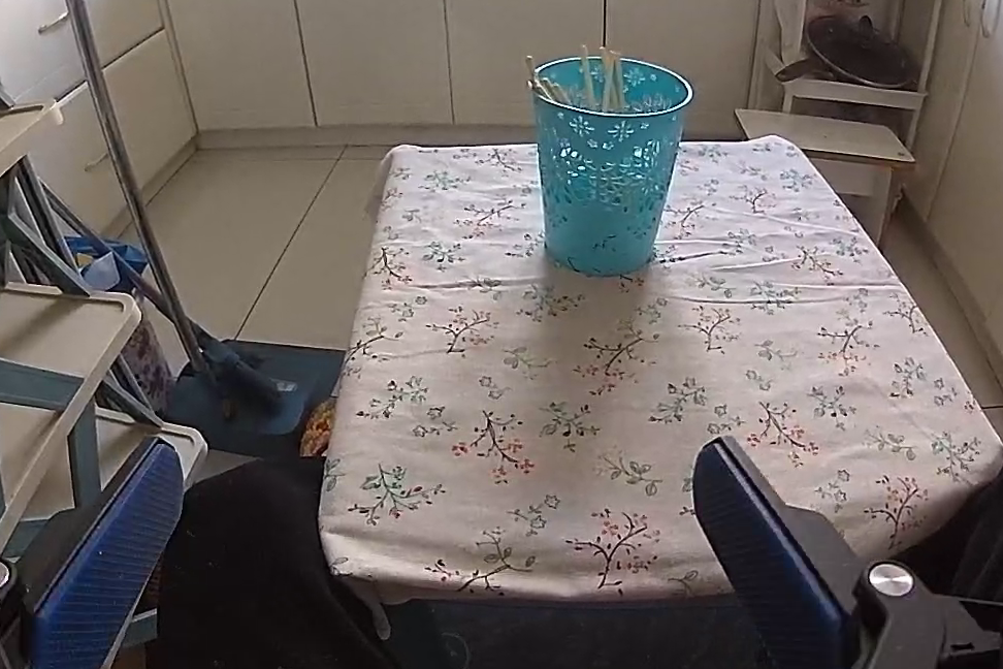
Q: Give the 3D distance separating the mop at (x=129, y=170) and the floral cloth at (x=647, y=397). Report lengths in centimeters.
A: 56.3
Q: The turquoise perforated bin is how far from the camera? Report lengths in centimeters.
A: 47.5
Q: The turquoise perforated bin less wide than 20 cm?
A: yes
